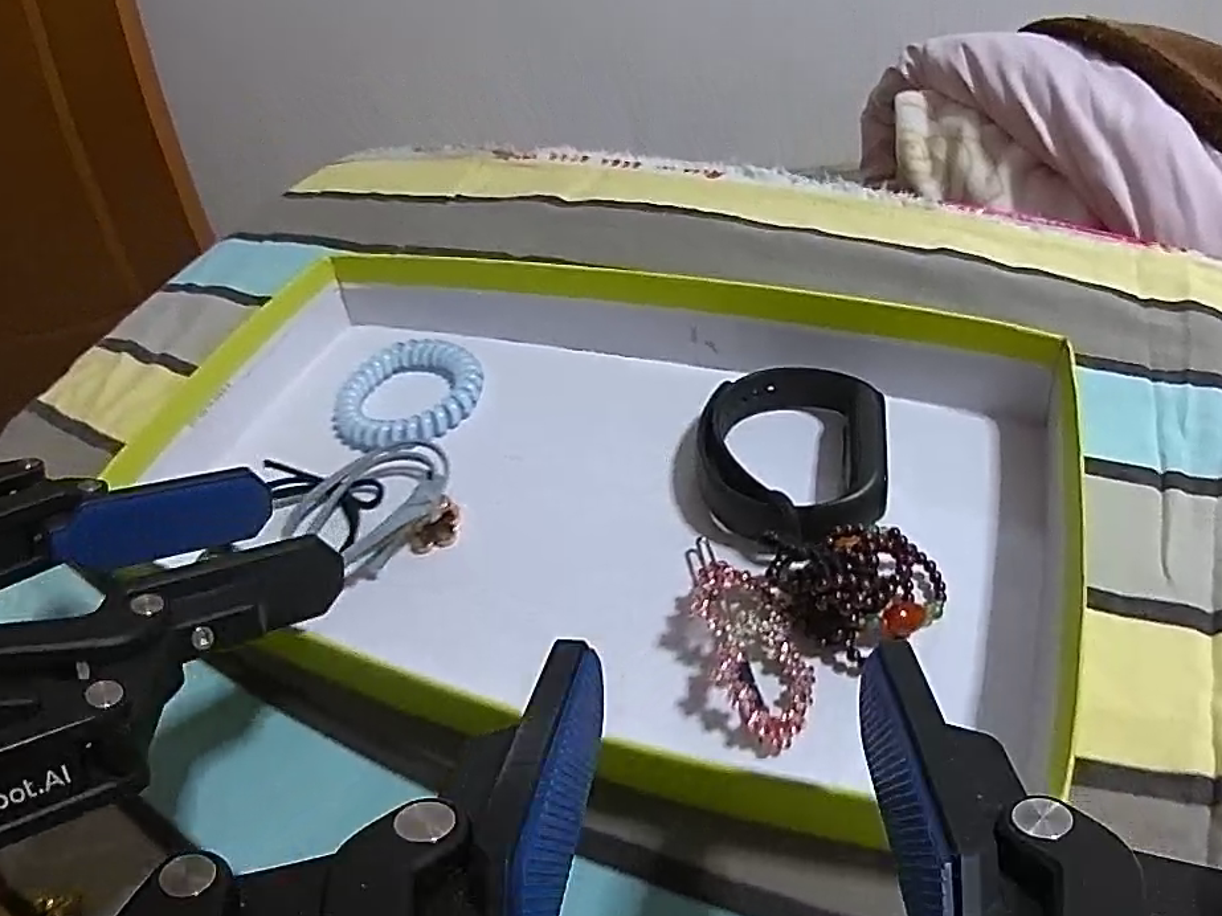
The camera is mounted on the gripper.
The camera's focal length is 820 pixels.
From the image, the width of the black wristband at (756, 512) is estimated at 5.1cm.
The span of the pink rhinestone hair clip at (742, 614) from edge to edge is 2.1cm.
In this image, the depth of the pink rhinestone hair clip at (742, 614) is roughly 19.8cm.
